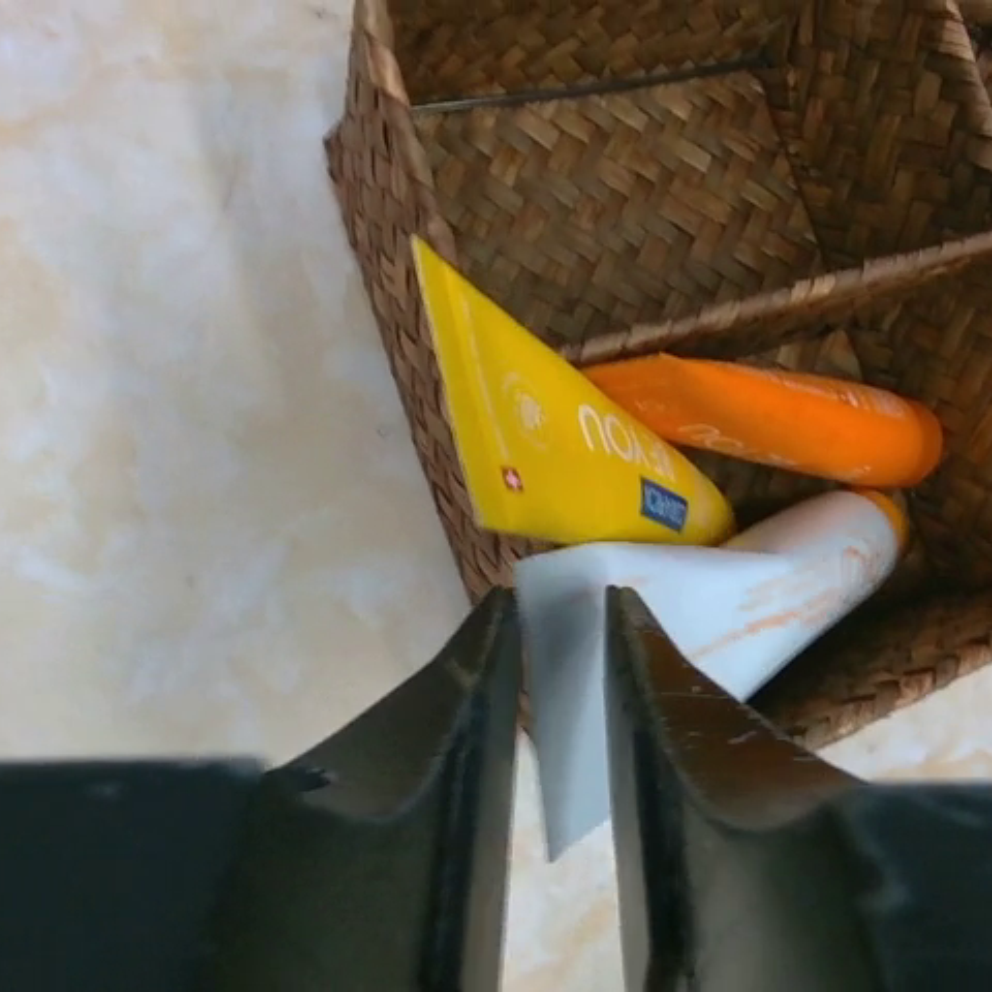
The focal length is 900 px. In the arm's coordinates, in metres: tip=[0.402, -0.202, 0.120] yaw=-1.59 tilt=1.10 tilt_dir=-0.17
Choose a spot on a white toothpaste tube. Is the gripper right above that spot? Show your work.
White toothpaste tube: pixel (749, 598)
Spot straight below the gripper: (455, 642)
Gap right in the picture ≈ 0.047 m
Gap up in the picture ≈ 0.006 m
Picture right, in the arm's axes = (cos(yaw), sin(yaw)) = (cos(-1.59), sin(-1.59)) = (-0.019, -1.000)
Picture up, in the arm's axes = (-sin(yaw), cos(yaw)) = (1.000, -0.019)
Move = gap right × picture right + gap up × picture up = 0.047 × (-0.019, -1.000) + 0.006 × (1.000, -0.019) = (0.005, -0.047) m
Goal = tip + move = (0.402, -0.202) + (0.005, -0.047) = (0.407, -0.249) m
Length of the move = √(0.005² + (-0.047)²) = 0.047 m
Lined up (within 0.02 m)? 0.047 ≥ 0.02, so no
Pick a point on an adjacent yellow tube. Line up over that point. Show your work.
Adjacent yellow tube: pixel (579, 480)
Spot straight below the gripper: (455, 642)
Gap right in the picture ≈ 0.003 m
Gap up in the picture ≈ 0.021 m
Picture right, in the arm's axes = (cos(yaw), sin(yaw)) = (cos(-1.59), sin(-1.59)) = (-0.019, -1.000)
Picture up, in the arm's axes = (-sin(yaw), cos(yaw)) = (1.000, -0.019)
Move = gap right × picture right + gap up × picture up = 0.003 × (-0.019, -1.000) + 0.021 × (1.000, -0.019) = (0.021, -0.003) m
Goal = tip + move = (0.402, -0.202) + (0.021, -0.003) = (0.423, -0.205) m
Length of the move = √(0.021² + (-0.003)²) = 0.021 m
Lined up before the move (within 0.02 m)? 0.021 ≥ 0.02, so no
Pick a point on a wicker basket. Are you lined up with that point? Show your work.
Wicker basket: pixel (833, 187)
Spot straight below the gripper: (455, 642)
Gap right in the picture ≈ 0.114 m
Gap up in the picture ≈ 0.144 m
Picture right, in the arm's axes = (cos(yaw), sin(yaw)) = (cos(-1.59), sin(-1.59)) = (-0.019, -1.000)
Picture up, in the arm's axes = (-sin(yaw), cos(yaw)) = (1.000, -0.019)
Move = gap right × picture right + gap up × picture up = 0.114 × (-0.019, -1.000) + 0.144 × (1.000, -0.019) = (0.142, -0.117) m
Goal = tip + move = (0.402, -0.202) + (0.142, -0.117) = (0.544, -0.319) m
Length of the move = √(0.142² + (-0.117)²) = 0.184 m
Lined up (within 0.02 m)? 0.184 ≥ 0.02, so no
